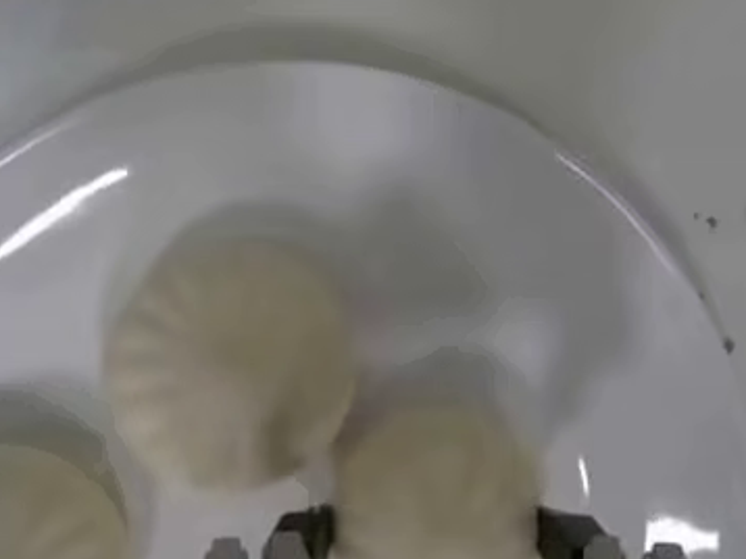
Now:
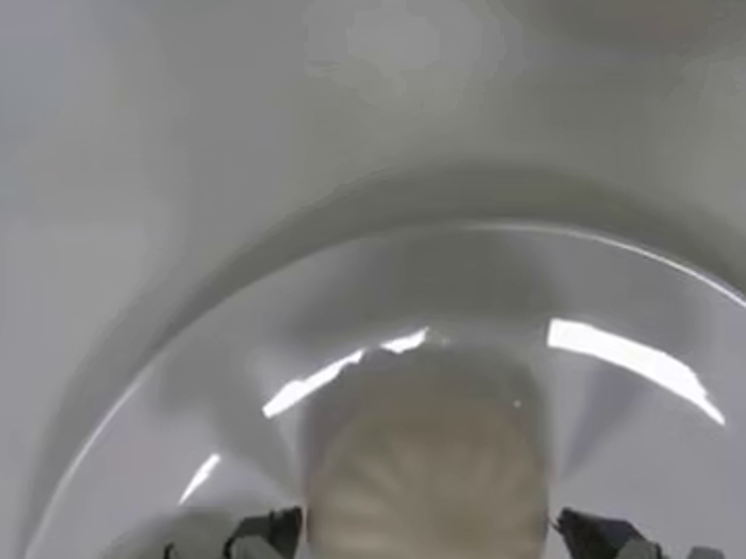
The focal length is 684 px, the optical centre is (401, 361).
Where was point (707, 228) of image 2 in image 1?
[510, 87]
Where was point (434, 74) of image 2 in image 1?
out of view
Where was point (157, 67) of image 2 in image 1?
out of view
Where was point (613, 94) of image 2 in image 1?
out of view
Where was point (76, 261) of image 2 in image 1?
out of view
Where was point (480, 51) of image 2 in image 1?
out of view
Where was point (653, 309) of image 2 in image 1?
[452, 155]
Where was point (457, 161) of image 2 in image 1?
[254, 30]
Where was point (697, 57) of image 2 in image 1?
out of view
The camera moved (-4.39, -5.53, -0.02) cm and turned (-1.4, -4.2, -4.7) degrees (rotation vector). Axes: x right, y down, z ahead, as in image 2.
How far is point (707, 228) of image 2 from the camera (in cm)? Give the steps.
Match in image 1: (510, 87)
Lens distortion: small
Without the rotation = (510, 87) rotated by (1.4, 4.2, 4.7) degrees = (587, 75)
Disparity in y = 75 - 228 = -153 px
Pixels from centre = 75 - 361 = -286 px
Depth = (focal length · move down - pixels from centre · move ahead) / disparity = (684 · (-5.53) - (-286) · (-0.02)) / (-153) = (-3782.52 - 5.72) / (-153) = -3788.24 / (-153) = 24.8 cm
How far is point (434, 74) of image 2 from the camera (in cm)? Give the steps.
Match in image 1: out of view, so can't triangulate
Depth by eye ≈ 23.6 cm
